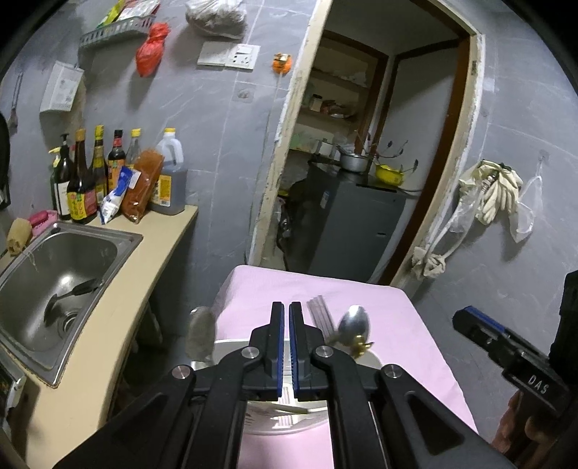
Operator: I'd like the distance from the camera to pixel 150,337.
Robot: 87.3 cm
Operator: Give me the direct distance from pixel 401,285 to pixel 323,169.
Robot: 82.4 cm
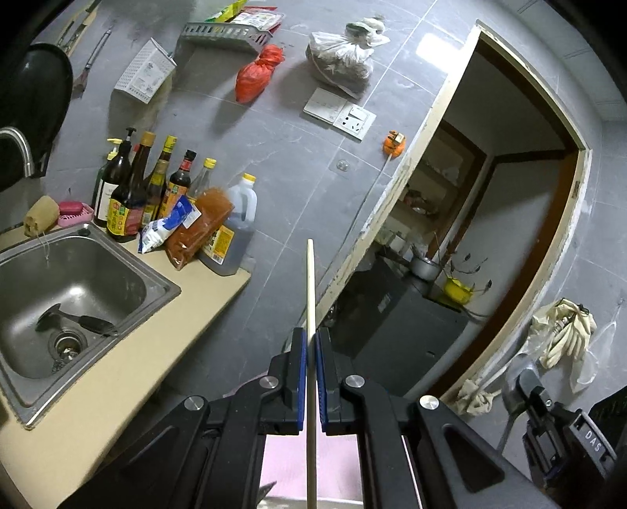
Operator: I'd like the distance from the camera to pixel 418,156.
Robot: 54.4 cm
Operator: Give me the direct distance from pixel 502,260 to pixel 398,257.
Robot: 85.0 cm
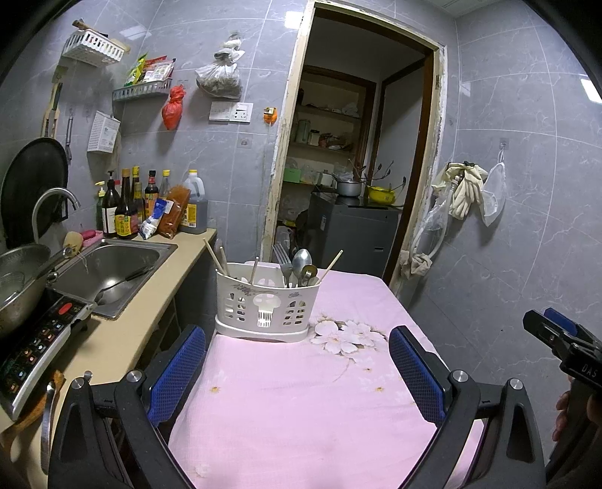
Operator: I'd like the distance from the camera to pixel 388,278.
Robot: 124.0 cm
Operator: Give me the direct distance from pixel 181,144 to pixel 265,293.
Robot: 79.4 cm
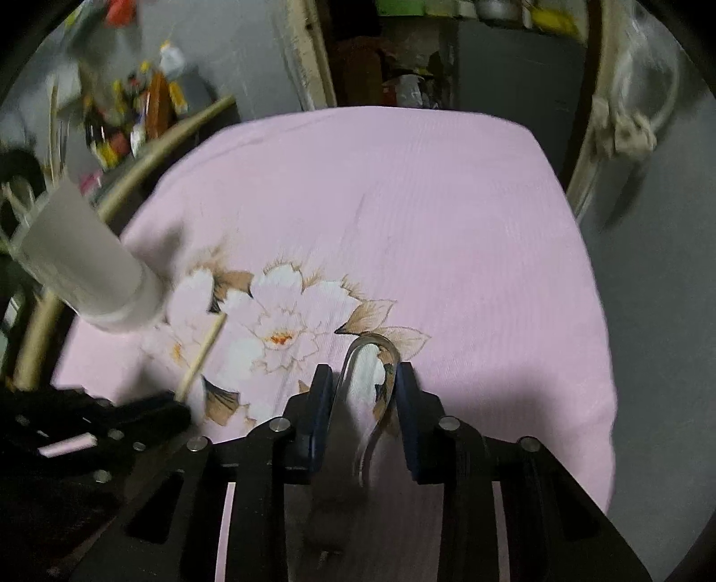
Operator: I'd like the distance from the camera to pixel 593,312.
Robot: 12.6 cm
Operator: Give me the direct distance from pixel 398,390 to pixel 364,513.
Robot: 5.9 cm
